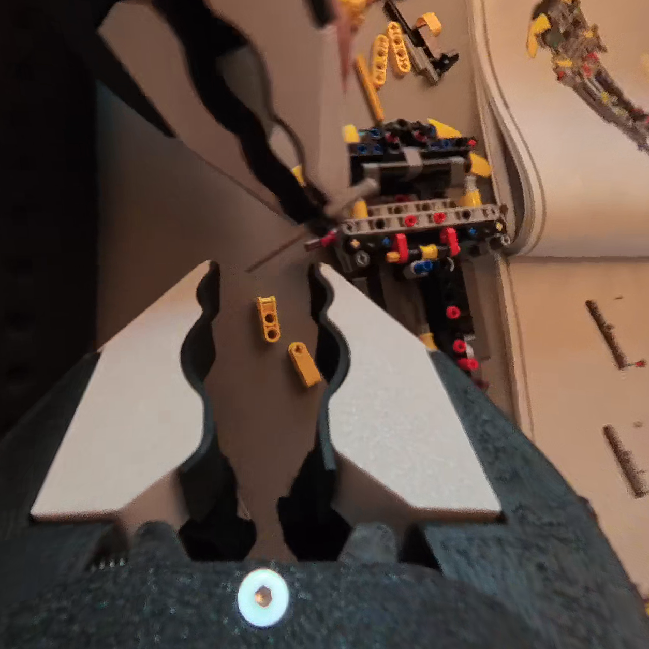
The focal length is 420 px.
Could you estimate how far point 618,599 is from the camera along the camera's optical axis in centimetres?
6.0

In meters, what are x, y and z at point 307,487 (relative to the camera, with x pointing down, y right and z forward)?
(0.079, -0.011, 0.209)

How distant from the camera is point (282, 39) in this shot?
0.116 metres

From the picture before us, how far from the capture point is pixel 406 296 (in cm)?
23.2

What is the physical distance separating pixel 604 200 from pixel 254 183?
0.202m

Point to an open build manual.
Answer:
(613, 136)

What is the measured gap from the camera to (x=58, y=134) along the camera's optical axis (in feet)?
0.536

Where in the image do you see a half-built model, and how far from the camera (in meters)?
(413, 201), 0.234 meters

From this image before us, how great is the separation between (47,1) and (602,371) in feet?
1.045

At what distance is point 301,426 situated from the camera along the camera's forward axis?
21.2cm

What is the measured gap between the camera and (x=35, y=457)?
0.214 feet

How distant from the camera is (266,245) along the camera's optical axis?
21.4cm

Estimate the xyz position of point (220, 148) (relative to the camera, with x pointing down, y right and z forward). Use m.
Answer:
(-0.062, -0.037, 0.139)

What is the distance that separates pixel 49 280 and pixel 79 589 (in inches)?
5.85

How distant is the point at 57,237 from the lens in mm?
161
